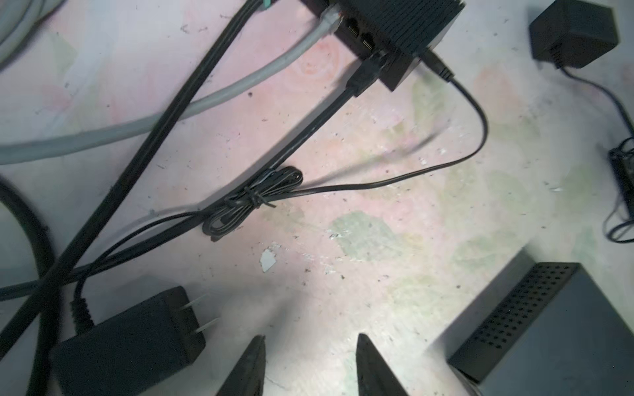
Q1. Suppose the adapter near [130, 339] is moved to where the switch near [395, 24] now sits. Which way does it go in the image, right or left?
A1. Right.

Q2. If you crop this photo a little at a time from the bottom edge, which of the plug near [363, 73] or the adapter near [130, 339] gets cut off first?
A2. The adapter.

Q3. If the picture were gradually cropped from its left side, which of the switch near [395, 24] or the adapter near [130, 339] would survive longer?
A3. The switch.

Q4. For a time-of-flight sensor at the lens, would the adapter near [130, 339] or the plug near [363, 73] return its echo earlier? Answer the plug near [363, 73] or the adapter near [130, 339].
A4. The adapter.

